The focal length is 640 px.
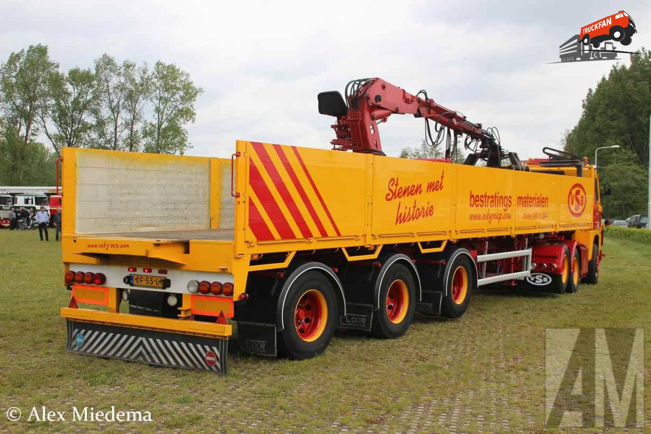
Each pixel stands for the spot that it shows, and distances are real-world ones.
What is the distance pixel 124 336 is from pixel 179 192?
249 centimetres

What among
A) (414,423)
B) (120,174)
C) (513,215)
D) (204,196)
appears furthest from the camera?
(513,215)

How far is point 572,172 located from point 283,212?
1074 centimetres

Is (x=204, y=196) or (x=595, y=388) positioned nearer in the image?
(x=595, y=388)

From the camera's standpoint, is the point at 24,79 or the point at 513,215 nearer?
the point at 513,215

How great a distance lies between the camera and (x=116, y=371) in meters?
6.60

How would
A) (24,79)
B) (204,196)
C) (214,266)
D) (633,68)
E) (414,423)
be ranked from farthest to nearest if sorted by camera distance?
(633,68)
(24,79)
(204,196)
(214,266)
(414,423)

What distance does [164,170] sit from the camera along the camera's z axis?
845 cm

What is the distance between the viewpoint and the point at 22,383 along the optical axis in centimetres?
613

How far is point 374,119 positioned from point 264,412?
6.36m

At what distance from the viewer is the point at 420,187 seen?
8844 millimetres

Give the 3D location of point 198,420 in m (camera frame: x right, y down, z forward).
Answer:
(-1.02, 1.63, 5.16)

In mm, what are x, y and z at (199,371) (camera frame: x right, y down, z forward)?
(-1291, 1590, 6621)

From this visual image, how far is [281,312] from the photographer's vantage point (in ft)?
21.8

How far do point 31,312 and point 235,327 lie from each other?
340 cm

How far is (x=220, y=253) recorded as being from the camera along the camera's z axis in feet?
20.6

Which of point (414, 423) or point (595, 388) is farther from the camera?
point (595, 388)

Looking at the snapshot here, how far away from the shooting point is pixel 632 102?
65.9m

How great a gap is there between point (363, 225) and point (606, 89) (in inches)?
2682

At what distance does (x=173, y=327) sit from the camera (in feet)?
21.2

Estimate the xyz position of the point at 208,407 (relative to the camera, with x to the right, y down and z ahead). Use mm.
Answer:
(-1002, 1628, 5512)

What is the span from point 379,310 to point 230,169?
10.1 ft

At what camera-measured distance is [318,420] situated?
5.24 m
